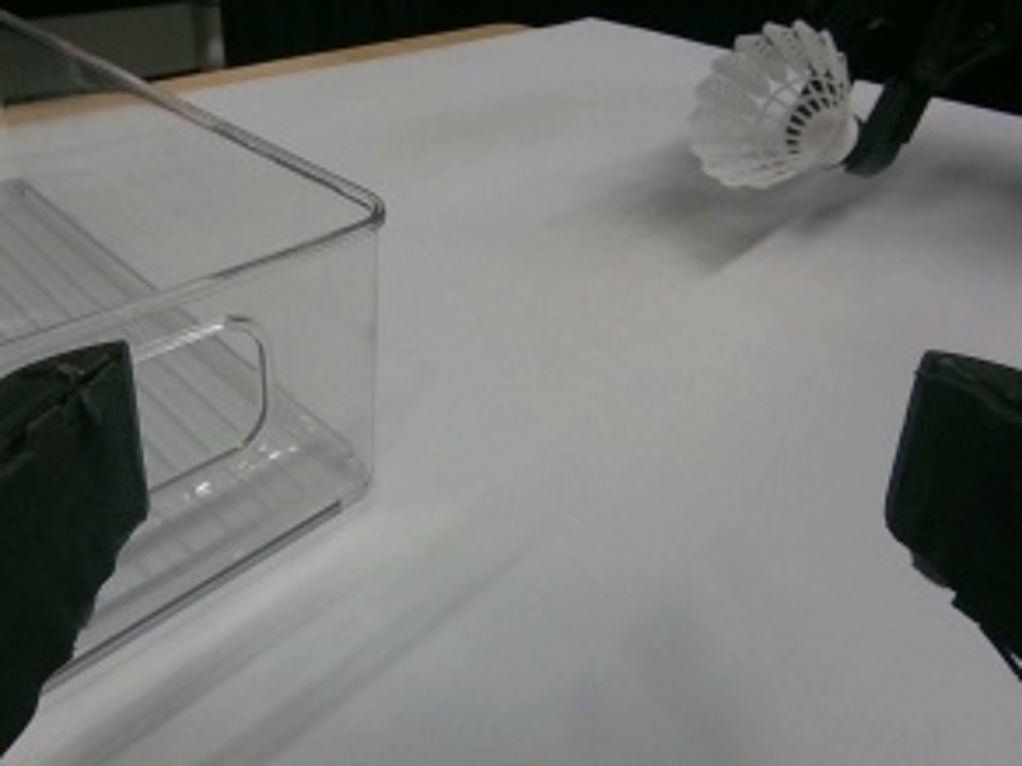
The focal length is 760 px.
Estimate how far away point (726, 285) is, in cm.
30.5
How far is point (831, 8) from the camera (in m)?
0.334
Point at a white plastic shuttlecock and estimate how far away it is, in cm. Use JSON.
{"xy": [775, 127], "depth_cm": 31.3}
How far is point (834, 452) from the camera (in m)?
0.226
